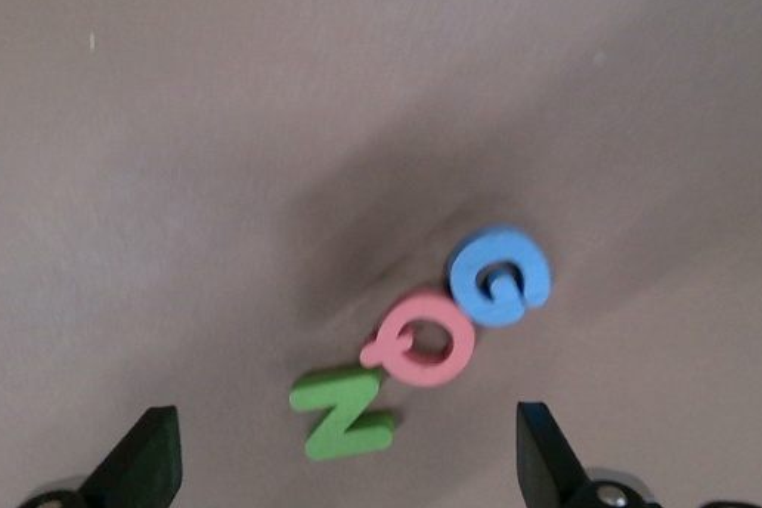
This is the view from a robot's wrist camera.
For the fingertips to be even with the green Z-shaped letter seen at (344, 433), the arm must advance 3.6 cm.
